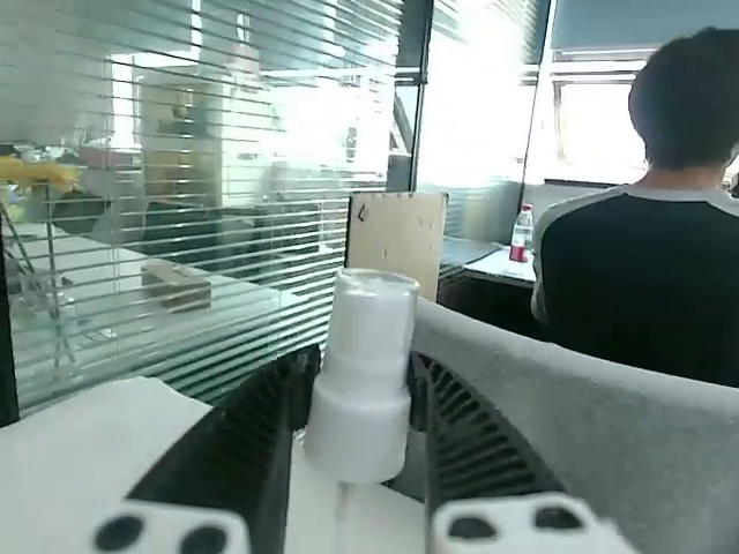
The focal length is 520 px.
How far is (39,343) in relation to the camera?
0.717 meters

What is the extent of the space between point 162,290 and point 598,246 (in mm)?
700

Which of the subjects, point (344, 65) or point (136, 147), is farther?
point (344, 65)

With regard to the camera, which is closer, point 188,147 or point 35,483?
point 35,483

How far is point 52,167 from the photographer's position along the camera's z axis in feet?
2.301

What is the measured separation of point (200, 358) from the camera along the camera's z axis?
903mm

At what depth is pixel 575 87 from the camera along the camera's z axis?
213.0 cm

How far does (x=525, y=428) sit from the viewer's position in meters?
0.463

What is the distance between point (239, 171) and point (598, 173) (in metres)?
1.663

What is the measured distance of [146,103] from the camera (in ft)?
2.601

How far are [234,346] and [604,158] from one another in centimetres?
175.2

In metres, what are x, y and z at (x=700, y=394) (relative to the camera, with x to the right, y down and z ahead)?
(0.240, 0.087, 0.392)

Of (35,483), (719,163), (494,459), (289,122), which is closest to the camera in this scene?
(494,459)

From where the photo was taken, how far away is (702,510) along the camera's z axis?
0.389 metres

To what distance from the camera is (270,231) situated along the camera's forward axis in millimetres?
1030

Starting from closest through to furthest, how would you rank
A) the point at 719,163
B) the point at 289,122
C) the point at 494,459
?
the point at 494,459, the point at 719,163, the point at 289,122

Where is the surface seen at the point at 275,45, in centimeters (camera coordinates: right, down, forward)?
(-19.5, -43.4, 97.7)

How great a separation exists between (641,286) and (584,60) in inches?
65.92

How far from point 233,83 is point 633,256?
0.716 metres

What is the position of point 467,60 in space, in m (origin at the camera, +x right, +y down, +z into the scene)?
(0.265, -0.660, 1.589)

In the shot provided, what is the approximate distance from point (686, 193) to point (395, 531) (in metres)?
0.607

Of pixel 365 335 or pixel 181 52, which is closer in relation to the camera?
pixel 365 335

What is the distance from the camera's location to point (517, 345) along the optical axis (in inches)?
18.18
